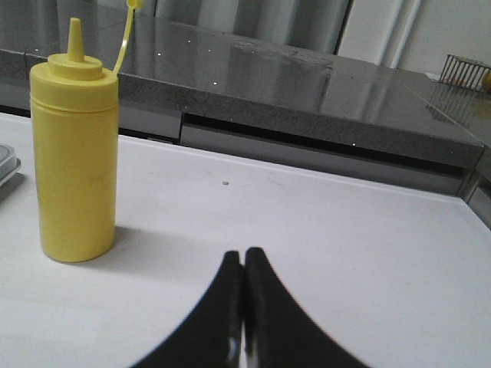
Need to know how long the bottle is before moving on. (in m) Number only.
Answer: 0.197
